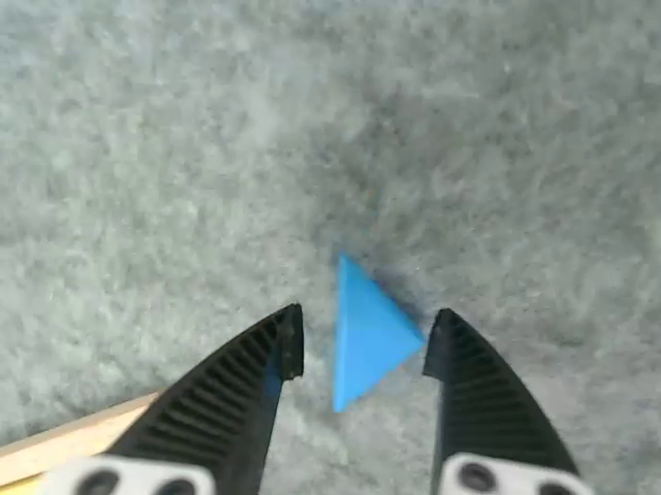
The point at x=533, y=266 has a depth from the camera of 13.3 cm.
Comparing how far the point at x=448, y=62 and the point at x=247, y=424 are from the camera, the nearer is the point at x=247, y=424.
The z-distance from the camera to the point at x=221, y=360 is 10.3 cm.
